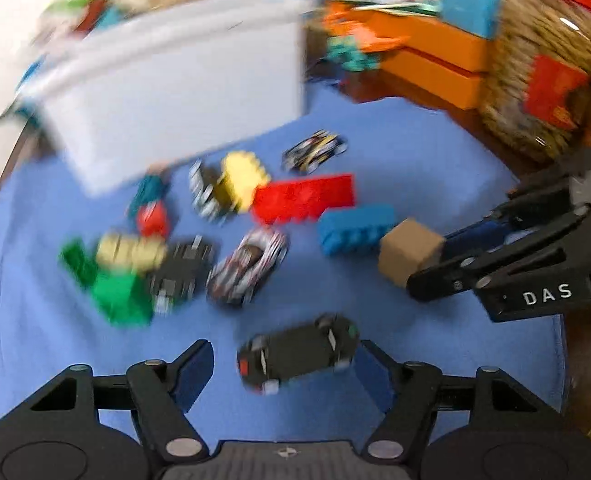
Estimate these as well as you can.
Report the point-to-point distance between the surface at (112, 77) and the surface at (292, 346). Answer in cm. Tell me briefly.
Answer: I'd say 25.0 centimeters.
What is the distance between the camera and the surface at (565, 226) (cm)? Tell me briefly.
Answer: That's 10.7 centimeters.
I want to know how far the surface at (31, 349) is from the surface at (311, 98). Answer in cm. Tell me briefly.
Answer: Best guess: 38.9 centimeters.
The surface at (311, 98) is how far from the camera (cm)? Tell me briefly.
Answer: Depth: 39.2 centimeters.
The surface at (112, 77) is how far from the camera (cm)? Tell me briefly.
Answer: Roughly 22.8 centimeters.
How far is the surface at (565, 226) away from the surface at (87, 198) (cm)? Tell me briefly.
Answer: 37.4 centimeters
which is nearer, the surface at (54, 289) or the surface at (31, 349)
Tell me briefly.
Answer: the surface at (31, 349)
